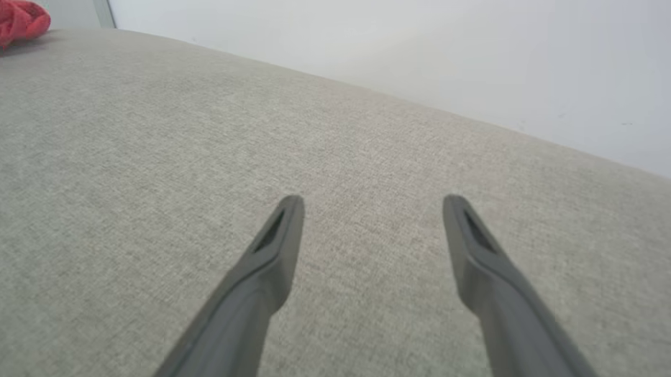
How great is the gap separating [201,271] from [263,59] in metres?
0.566

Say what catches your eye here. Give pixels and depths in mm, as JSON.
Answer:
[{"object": "pale wall", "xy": [415, 39], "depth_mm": 467}]

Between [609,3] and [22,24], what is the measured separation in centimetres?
59.9

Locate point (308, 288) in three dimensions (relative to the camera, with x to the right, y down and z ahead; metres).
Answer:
(-0.010, 0.038, 0.135)

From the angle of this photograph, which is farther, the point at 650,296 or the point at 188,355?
the point at 650,296

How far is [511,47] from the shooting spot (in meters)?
0.405

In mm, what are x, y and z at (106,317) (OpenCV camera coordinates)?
(-79, 44, 127)

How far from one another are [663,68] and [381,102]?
0.311 m

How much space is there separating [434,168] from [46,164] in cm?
21.4

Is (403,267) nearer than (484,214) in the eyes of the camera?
Yes

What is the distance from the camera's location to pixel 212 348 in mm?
67

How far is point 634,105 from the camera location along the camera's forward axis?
36.1 centimetres

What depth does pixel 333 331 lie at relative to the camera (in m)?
0.121

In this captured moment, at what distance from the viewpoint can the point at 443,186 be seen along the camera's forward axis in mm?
193

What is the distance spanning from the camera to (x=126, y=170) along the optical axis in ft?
0.638

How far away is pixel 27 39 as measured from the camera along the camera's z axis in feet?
1.308

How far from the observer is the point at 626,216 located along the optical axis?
179mm

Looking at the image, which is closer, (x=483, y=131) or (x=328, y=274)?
(x=328, y=274)
